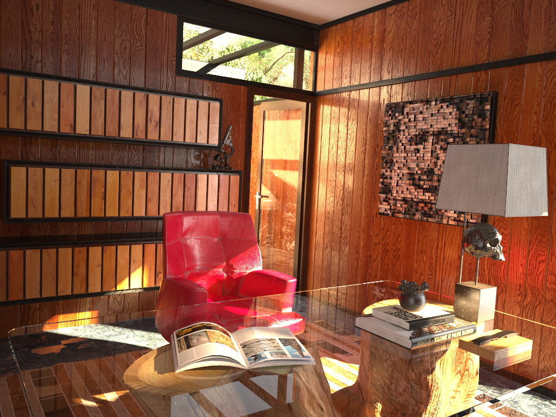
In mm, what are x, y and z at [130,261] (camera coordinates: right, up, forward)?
(-1045, -374, 3401)

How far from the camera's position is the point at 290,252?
4776 millimetres

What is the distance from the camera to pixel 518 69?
115 inches

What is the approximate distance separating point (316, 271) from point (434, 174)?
1.61 metres

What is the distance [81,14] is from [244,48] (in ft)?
4.32

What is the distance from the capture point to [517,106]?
2930 millimetres

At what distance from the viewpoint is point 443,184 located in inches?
79.9

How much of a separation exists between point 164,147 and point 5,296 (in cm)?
152

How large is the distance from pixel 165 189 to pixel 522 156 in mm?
2382

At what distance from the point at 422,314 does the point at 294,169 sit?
3.00m

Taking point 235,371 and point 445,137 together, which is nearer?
point 235,371

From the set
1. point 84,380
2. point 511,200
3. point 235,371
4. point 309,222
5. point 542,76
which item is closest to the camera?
point 84,380

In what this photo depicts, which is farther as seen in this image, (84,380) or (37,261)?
(37,261)

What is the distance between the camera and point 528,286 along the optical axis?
2879mm

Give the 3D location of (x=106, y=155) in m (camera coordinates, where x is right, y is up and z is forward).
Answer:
(-1.25, 0.39, 3.53)

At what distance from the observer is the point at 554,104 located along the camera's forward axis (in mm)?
2750

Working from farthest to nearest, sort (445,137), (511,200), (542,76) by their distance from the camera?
(445,137)
(542,76)
(511,200)

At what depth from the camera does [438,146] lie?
3315 millimetres

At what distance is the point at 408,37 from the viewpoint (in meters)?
3.63

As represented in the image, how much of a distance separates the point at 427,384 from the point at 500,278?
1910mm

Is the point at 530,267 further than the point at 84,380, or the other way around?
the point at 530,267

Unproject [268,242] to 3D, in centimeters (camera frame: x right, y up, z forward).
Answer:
(-10, -36, 500)

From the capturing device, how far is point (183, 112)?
3.49 meters
